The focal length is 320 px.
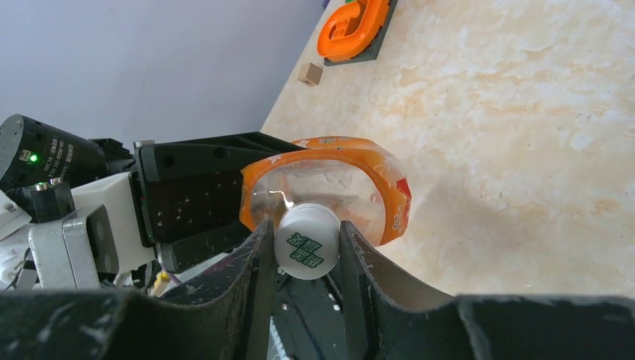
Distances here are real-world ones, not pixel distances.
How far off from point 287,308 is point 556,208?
0.35m

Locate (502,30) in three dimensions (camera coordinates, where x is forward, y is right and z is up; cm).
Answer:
(33.7, 19.5, 16.0)

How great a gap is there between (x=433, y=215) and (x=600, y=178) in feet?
0.46

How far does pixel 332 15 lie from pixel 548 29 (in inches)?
13.86

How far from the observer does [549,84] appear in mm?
287

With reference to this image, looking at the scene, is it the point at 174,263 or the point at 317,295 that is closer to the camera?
the point at 174,263

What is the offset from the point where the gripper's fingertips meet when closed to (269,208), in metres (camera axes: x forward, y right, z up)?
(0.027, -0.022, 0.006)

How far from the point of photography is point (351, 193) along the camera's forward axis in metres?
0.17

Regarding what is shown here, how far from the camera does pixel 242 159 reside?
0.19 meters

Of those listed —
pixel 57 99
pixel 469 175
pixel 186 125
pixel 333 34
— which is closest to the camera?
pixel 469 175

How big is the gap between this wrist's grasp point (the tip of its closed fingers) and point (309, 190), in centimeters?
2.9

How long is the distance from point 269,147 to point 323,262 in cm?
9.6

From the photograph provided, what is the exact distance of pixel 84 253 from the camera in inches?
5.90

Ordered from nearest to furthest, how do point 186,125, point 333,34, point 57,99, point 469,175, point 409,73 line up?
point 469,175 < point 409,73 < point 333,34 < point 57,99 < point 186,125

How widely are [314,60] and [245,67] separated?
16.6 centimetres

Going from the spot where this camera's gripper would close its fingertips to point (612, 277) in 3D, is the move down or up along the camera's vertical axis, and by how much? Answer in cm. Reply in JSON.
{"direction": "down", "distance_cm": 4.5}

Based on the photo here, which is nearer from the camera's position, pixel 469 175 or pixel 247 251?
pixel 247 251

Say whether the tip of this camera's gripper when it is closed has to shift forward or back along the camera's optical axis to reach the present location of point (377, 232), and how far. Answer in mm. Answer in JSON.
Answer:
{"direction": "forward", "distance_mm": 30}

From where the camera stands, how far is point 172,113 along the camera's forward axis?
26.86 inches

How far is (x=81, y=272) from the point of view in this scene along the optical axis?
5.93 inches

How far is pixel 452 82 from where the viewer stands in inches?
14.45

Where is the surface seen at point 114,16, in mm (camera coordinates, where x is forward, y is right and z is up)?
(563, -357, 292)

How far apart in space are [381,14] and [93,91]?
53.5 cm

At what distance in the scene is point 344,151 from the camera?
176mm

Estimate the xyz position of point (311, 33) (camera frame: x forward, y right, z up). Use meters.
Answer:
(0.725, -0.013, 0.334)

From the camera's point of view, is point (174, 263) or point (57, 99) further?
point (57, 99)

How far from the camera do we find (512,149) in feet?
0.97
